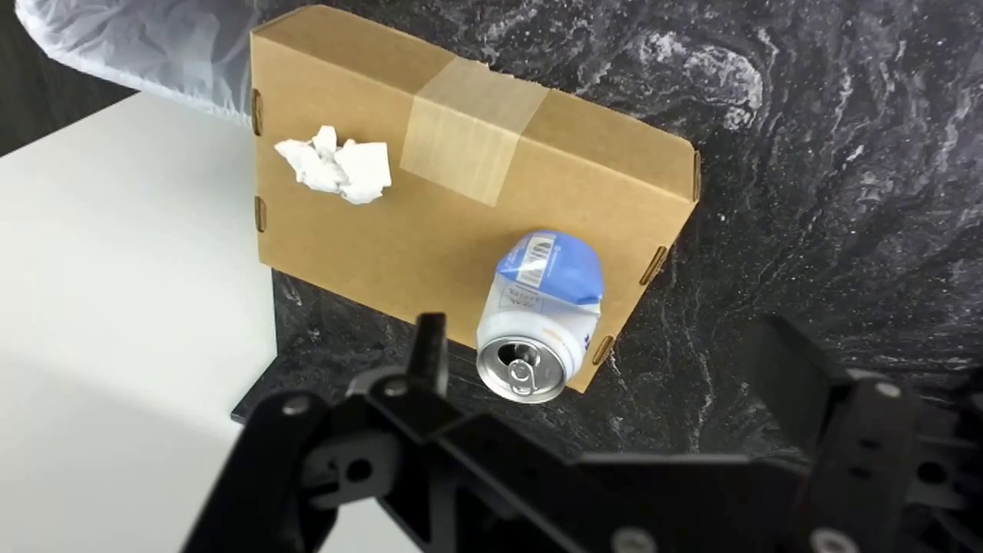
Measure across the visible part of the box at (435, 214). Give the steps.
Physical size ≈ 22.2 cm
Endpoints: (395, 316), (492, 72)
Size in the image = √((492 - 395)² + (316 - 72)²) = 263 px
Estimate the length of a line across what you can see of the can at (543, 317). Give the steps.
Physical size ≈ 6.7 cm
Endpoints: (486, 300), (592, 333)
Size in the image = √((592 - 486)² + (333 - 300)²) = 111 px
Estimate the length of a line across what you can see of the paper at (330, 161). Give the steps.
Physical size ≈ 7.9 cm
Endpoints: (276, 144), (390, 180)
Size in the image = √((390 - 276)² + (180 - 144)²) = 120 px
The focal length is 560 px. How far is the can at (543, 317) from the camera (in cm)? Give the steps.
Distance from the camera = focal length × physical size / size in the image = 560 × 6.7 / 111 = 33.8 cm
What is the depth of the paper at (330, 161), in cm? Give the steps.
Distance from the camera = focal length × physical size / size in the image = 560 × 7.9 / 120 = 36.9 cm
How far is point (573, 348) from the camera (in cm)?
32.5
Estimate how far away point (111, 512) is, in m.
0.582
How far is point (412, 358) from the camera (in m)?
0.129
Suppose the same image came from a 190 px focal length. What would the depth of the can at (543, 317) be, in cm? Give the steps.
Distance from the camera = focal length × physical size / size in the image = 190 × 6.7 / 111 = 11.5 cm
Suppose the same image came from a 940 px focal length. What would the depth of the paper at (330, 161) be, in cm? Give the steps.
Distance from the camera = focal length × physical size / size in the image = 940 × 7.9 / 120 = 61.9 cm
